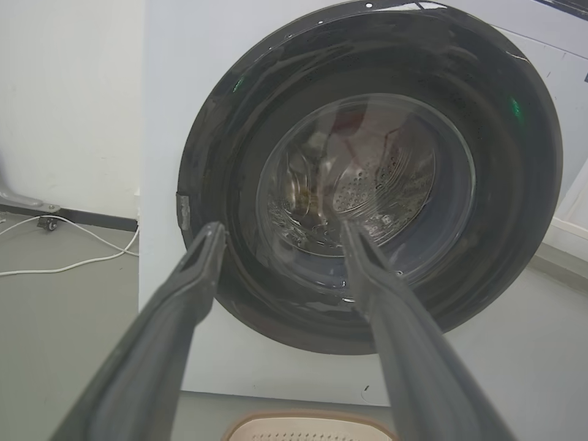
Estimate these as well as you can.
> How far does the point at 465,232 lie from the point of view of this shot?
Approximately 43.4 centimeters.
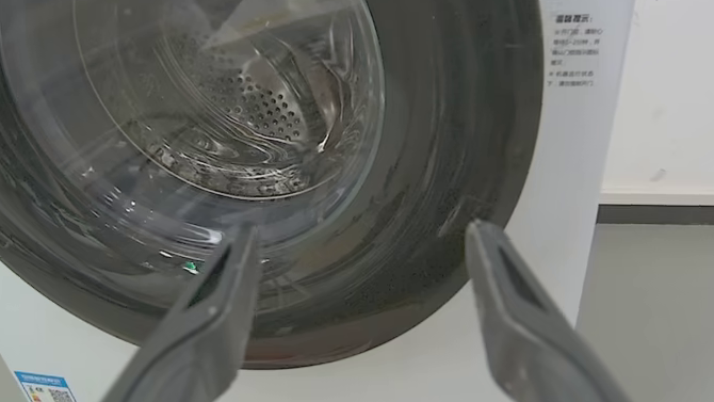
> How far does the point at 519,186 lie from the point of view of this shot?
Approximately 33.2 centimeters.
